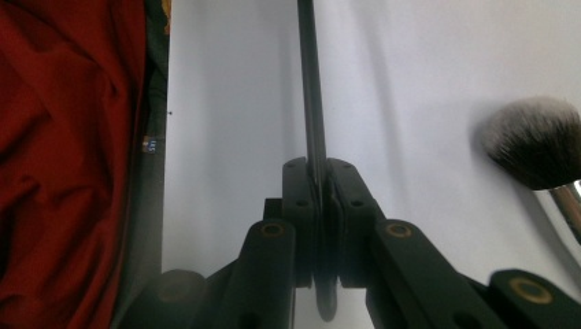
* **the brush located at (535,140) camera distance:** 11.6 cm
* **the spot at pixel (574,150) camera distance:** 11.4 cm
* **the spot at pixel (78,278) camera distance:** 22.0 cm
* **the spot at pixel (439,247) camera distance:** 13.9 cm
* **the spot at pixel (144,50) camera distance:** 24.1 cm
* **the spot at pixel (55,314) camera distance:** 22.1 cm
